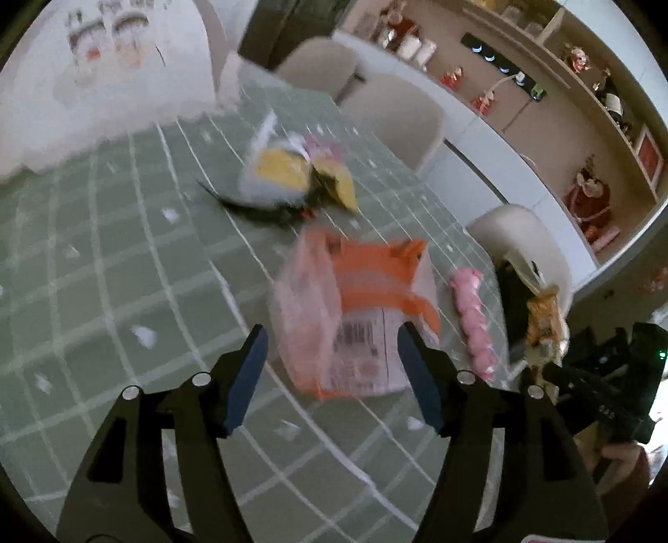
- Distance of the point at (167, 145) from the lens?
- 226 millimeters
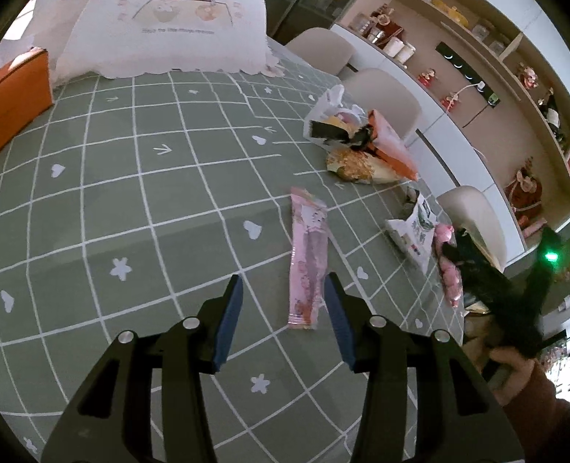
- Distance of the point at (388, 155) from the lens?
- 255 millimeters
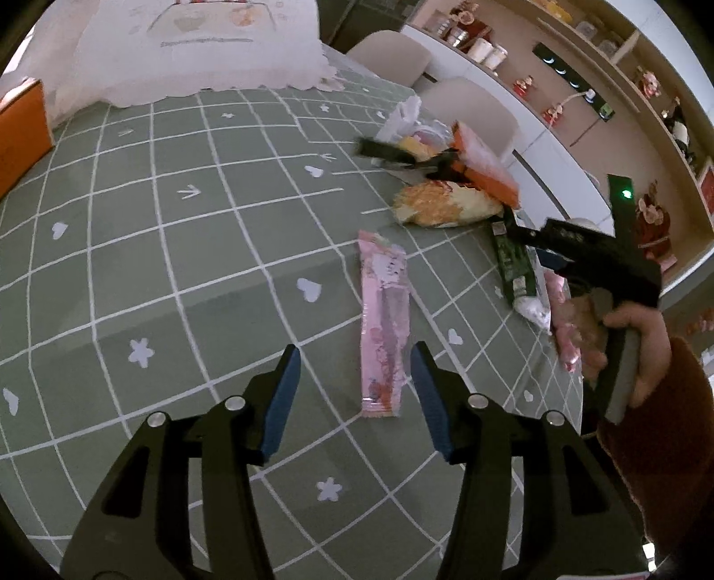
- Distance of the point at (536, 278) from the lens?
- 233 millimeters
